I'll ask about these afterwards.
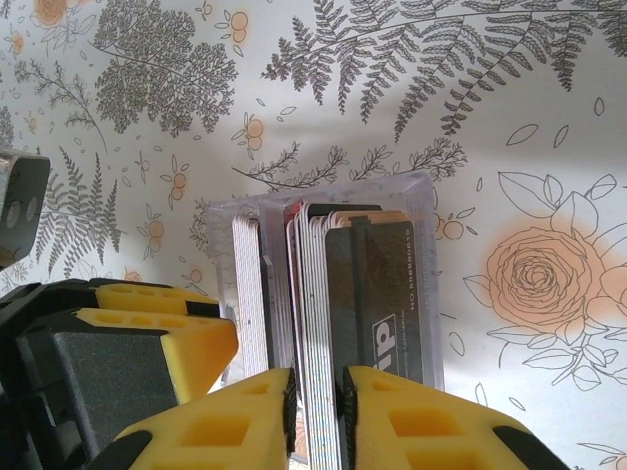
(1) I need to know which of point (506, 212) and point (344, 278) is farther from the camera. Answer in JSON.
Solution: {"result": "point (506, 212)"}
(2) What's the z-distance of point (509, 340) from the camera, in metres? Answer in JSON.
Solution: {"result_m": 0.160}
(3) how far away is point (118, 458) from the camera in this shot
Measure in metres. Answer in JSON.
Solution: {"result_m": 0.056}
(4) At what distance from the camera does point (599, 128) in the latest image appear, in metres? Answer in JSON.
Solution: {"result_m": 0.143}
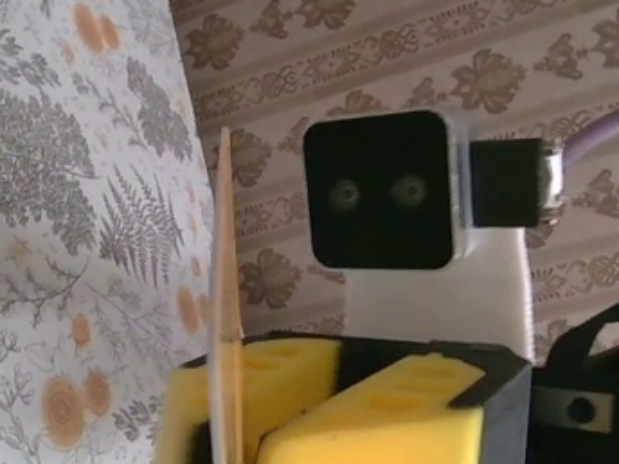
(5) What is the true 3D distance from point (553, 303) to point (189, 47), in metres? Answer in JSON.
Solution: {"result_m": 0.484}
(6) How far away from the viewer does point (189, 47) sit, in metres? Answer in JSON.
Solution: {"result_m": 0.823}
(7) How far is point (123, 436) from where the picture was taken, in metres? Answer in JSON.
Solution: {"result_m": 0.424}
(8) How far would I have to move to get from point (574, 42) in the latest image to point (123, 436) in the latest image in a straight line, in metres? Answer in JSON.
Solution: {"result_m": 0.571}
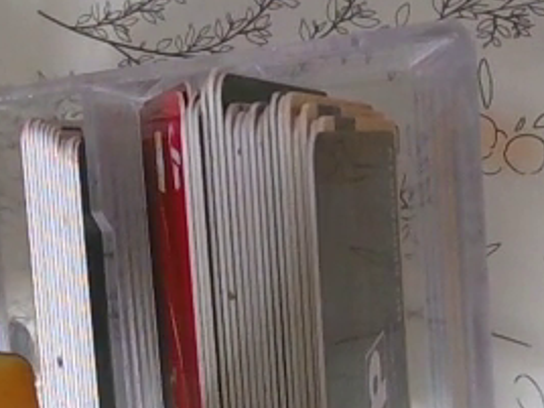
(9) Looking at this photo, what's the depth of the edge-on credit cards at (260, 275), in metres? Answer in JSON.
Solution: {"result_m": 0.087}
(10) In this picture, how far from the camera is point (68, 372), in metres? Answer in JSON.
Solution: {"result_m": 0.112}
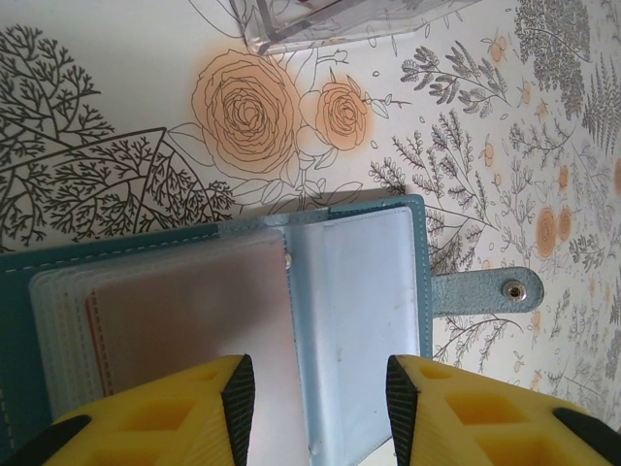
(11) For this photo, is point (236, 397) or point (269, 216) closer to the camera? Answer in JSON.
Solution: {"result": "point (236, 397)"}
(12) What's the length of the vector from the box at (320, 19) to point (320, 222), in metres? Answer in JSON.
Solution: {"result_m": 0.071}
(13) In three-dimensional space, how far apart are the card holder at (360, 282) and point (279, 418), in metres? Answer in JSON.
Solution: {"result_m": 0.055}
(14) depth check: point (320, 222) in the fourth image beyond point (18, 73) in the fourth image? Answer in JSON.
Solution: {"result": true}
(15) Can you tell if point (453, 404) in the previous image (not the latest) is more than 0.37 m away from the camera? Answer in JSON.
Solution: {"result": false}
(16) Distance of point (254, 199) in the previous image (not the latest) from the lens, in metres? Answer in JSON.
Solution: {"result_m": 0.087}
